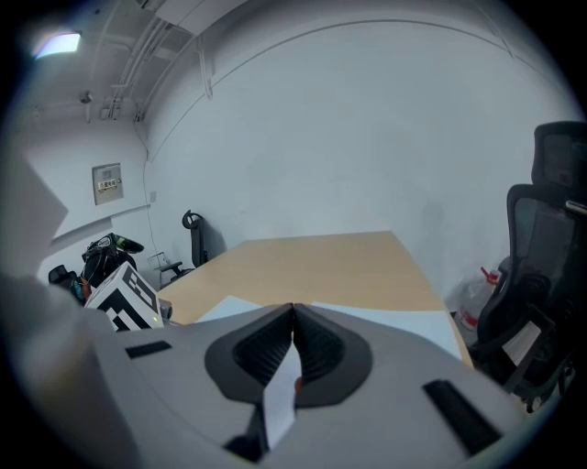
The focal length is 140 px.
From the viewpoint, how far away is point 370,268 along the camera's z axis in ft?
1.421

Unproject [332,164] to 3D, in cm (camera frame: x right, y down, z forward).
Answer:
(20.4, -38.1, 69.1)

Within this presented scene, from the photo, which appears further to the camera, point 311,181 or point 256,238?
point 256,238

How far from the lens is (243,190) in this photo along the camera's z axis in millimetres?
942

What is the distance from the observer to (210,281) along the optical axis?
20.91 inches

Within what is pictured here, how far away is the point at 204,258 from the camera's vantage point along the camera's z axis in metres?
1.096

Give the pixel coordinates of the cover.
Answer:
(403, 321)

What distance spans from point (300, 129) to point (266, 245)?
72.7 centimetres

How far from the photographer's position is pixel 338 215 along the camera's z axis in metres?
0.774

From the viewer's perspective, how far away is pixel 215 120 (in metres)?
0.823

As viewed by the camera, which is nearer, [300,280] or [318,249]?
[300,280]

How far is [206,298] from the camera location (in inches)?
16.46

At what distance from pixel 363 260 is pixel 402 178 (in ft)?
1.633

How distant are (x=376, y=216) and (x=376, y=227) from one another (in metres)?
0.064

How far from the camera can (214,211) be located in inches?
44.01

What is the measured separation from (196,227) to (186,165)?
0.660 meters

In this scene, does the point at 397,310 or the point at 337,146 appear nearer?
the point at 397,310

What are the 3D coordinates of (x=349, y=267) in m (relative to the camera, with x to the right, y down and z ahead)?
(0.197, 0.117, 0.471)
